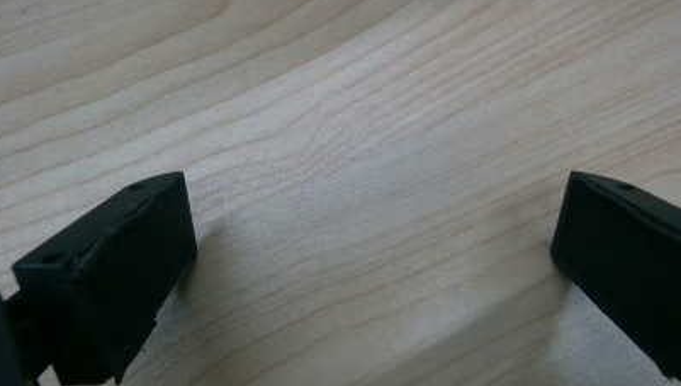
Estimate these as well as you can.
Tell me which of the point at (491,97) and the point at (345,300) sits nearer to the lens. The point at (345,300)
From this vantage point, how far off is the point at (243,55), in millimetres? 123 mm
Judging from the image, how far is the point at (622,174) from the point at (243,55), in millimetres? 123 mm
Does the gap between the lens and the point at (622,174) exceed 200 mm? No
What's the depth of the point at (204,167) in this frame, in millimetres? 108 mm
